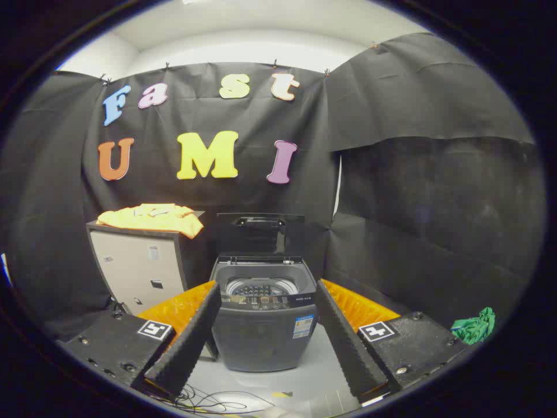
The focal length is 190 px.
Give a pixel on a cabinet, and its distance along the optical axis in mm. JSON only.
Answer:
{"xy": [140, 273], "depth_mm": 454}

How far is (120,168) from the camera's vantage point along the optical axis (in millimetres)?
835

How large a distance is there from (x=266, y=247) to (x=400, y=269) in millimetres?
646

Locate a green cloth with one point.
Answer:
(473, 327)

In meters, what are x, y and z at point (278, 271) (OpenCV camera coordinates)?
(0.002, 0.289, 0.718)

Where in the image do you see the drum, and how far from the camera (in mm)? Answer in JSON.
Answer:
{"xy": [257, 287], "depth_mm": 627}

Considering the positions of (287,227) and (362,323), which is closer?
(362,323)

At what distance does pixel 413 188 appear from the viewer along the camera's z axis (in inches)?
24.94

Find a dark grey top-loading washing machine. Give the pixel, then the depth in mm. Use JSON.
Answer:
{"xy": [264, 325], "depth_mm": 495}

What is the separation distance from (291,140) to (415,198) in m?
0.80

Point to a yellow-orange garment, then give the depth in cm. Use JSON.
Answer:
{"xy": [152, 218], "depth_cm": 51.8}

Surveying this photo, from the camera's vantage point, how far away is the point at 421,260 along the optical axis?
59.7 centimetres

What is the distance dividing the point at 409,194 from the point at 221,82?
1265 mm

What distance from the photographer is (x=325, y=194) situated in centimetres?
113.5

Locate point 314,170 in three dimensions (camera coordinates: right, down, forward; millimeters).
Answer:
(227, -276, 1132)

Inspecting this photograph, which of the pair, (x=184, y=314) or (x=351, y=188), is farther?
(x=351, y=188)

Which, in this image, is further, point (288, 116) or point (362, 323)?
point (288, 116)

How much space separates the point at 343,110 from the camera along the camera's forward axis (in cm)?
91.6

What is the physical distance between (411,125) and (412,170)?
22.7 cm

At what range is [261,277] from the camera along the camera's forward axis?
0.70 meters

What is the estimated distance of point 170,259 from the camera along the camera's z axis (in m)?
0.46

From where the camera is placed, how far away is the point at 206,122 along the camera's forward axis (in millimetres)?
927
